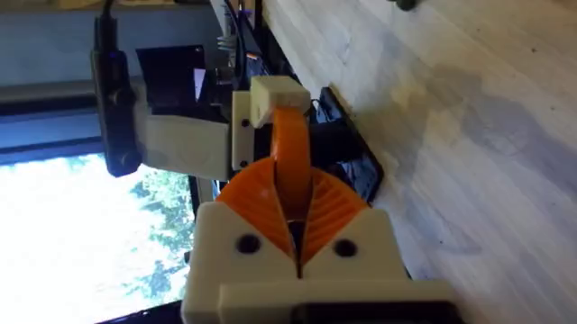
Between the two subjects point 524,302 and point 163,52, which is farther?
point 163,52

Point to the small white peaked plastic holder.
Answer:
(275, 92)

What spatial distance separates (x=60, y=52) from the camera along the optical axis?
265.8 centimetres

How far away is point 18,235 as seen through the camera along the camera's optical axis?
106.74 inches

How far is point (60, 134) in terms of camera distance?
2864 mm

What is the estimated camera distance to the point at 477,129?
0.278 m

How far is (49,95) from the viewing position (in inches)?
109.65

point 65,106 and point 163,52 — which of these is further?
point 65,106

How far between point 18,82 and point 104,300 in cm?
204.1

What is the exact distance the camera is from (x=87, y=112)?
114.41 inches

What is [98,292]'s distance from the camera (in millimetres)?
3001

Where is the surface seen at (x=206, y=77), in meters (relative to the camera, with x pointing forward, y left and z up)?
(1.789, 0.469, 0.431)

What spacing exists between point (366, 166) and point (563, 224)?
0.243 m

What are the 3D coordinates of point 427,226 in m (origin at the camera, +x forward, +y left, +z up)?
(0.359, -0.147, -0.076)

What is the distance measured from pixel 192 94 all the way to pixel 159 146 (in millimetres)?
1688

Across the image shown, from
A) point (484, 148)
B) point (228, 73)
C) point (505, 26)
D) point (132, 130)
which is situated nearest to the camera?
point (505, 26)

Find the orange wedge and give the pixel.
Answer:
(291, 148)

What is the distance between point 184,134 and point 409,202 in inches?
10.22

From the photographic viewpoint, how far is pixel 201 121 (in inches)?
12.60
